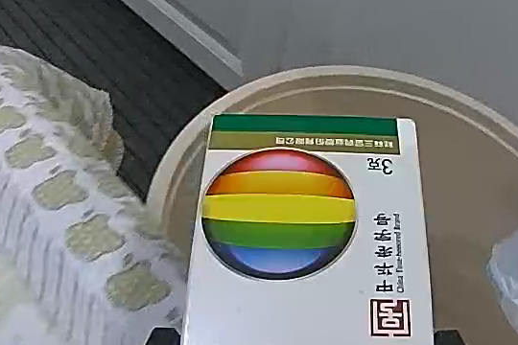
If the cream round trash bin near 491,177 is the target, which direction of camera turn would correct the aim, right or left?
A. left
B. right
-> B
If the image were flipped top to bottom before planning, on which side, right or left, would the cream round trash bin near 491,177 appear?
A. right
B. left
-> A
